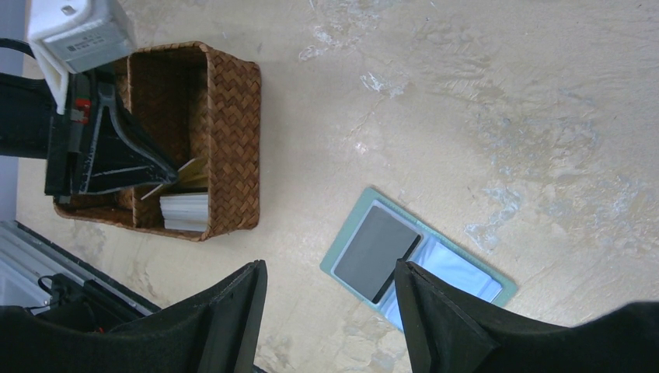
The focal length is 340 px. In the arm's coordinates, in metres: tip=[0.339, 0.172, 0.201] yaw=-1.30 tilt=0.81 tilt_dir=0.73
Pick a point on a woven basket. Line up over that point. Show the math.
Woven basket: pixel (188, 85)
Going straight down, the gripper lands at: (412, 224)
Gap right in the picture ≈ -0.275 m
Gap up in the picture ≈ 0.159 m
Picture right, in the arm's axes = (cos(yaw), sin(yaw)) = (cos(-1.30), sin(-1.30)) = (0.267, -0.964)
Picture up, in the arm's axes = (-sin(yaw), cos(yaw)) = (0.964, 0.267)
Move = gap right * picture right + gap up * picture up = -0.275 * (0.267, -0.964) + 0.159 * (0.964, 0.267) = (0.080, 0.308) m
Goal = tip + move = (0.339, 0.172) + (0.080, 0.308) = (0.419, 0.480) m
Length of the move = sqrt(0.080^2 + 0.308^2) = 0.318 m
Lined up to begin with (within 0.02 m)? 0.318 >= 0.02, so no
